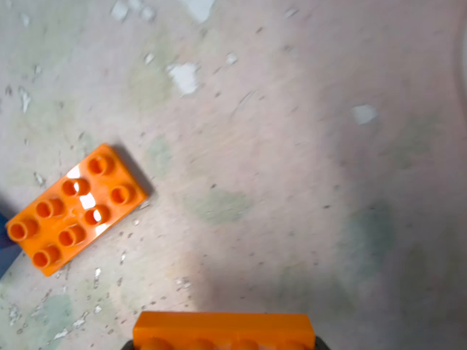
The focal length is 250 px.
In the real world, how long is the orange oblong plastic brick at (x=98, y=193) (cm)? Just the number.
6.4
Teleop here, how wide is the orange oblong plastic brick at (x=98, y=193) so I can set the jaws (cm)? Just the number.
3.1
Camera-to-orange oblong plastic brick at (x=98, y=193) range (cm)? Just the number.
11.9
